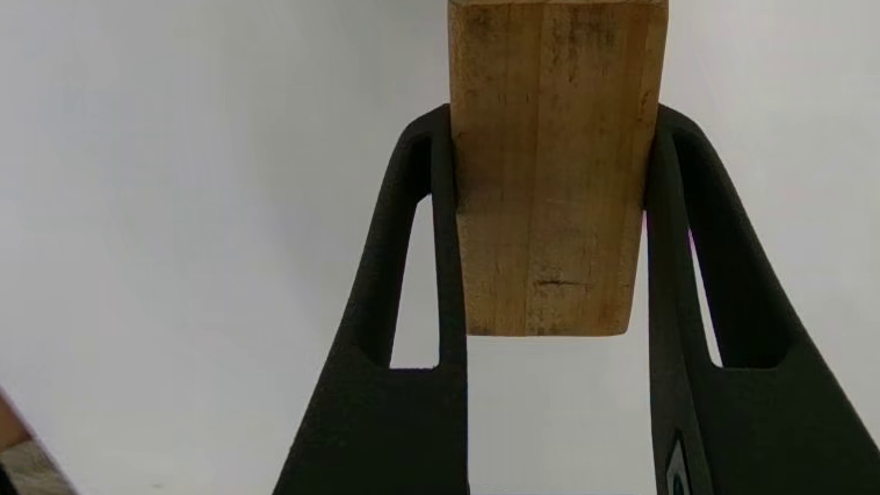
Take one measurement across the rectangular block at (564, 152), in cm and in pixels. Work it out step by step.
Physical size ≈ 3.0 cm
Endpoints: (455, 152), (648, 152)
Apparent size = 648 - 455 = 193 px
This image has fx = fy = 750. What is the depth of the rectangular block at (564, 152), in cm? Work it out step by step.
Distance from the camera = focal length · physical size / apparent size = 750 · 3.0 / 193 = 11.7 cm
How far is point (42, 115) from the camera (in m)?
0.25
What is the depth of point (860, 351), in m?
0.30
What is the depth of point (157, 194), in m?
0.27
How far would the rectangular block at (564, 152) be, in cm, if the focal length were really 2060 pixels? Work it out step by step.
Distance from the camera = focal length · physical size / apparent size = 2060 · 3.0 / 193 = 32.0 cm
